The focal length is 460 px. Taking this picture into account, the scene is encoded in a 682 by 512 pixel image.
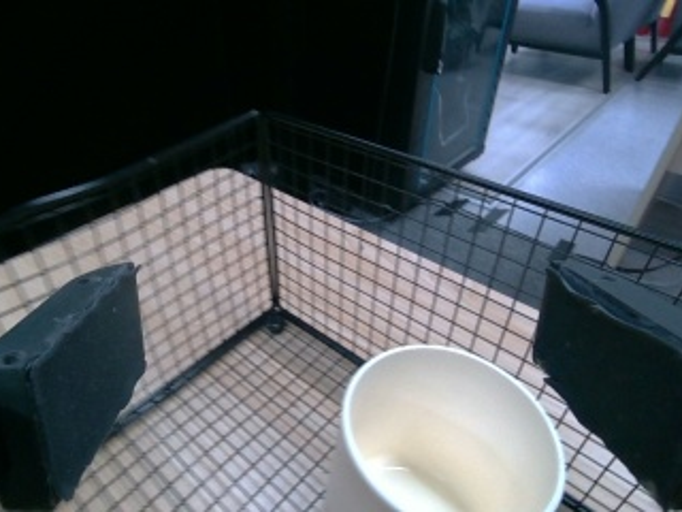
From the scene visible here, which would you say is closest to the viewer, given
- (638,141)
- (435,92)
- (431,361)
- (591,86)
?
(431,361)

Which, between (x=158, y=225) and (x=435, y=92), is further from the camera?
(x=435, y=92)

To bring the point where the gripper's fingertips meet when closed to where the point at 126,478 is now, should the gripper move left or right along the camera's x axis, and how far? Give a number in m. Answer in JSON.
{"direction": "left", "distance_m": 0.121}

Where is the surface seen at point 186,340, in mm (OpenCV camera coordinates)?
(-114, 62, 333)

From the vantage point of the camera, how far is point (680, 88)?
2.789m

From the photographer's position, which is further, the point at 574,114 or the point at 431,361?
the point at 574,114

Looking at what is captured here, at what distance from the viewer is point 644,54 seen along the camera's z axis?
348.7cm

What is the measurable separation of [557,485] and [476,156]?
2001 millimetres

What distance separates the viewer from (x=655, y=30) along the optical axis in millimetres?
3713

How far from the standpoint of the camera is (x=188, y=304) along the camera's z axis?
0.367 metres

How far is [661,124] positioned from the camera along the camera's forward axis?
7.763 ft

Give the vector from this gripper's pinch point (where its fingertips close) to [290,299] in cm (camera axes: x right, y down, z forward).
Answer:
(-4.0, 2.9, 26.1)

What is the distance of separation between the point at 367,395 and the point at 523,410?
6.3cm

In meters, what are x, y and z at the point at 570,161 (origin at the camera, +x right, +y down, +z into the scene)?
(0.958, -0.400, 2.035)

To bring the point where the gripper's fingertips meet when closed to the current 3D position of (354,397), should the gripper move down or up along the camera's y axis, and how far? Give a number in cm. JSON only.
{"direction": "down", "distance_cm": 5.3}

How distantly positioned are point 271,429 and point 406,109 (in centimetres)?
115.1

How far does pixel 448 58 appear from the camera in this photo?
57.69 inches

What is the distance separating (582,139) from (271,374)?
2294 mm

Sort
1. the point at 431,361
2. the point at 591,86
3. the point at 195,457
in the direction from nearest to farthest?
the point at 431,361
the point at 195,457
the point at 591,86

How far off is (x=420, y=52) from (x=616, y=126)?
5.126 ft

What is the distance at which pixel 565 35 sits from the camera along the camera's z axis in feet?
9.473

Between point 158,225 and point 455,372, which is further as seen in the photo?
point 158,225

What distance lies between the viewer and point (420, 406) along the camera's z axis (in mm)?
225

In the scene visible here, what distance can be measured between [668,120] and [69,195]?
286.4cm

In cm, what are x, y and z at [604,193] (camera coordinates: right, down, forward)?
(98.1, -23.6, 182.3)

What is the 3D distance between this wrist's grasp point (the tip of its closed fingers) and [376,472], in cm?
17.6

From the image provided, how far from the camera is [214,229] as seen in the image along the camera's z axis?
457mm
